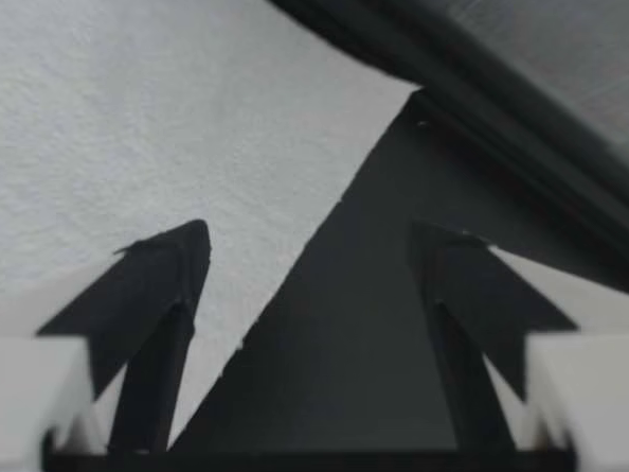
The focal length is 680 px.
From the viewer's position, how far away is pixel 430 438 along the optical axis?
0.801 ft

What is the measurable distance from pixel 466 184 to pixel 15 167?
165 millimetres

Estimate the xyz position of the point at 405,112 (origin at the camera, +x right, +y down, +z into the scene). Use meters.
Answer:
(0.035, -0.048, 0.264)

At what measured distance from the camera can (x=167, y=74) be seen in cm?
23.4

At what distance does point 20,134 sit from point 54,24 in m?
0.040

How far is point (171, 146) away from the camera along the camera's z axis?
229mm

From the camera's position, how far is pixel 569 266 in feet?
0.921

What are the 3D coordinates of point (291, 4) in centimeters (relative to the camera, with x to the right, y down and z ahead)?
(-0.9, -8.9, 25.9)

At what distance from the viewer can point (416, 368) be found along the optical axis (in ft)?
0.812

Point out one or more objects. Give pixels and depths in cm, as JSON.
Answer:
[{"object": "sheet", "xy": [131, 116], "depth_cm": 22.7}]

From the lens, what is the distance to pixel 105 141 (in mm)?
222

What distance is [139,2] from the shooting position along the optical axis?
235mm

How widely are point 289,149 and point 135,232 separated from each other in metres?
0.064

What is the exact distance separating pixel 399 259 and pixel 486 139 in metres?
0.065

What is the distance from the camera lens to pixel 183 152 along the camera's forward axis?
0.230 m
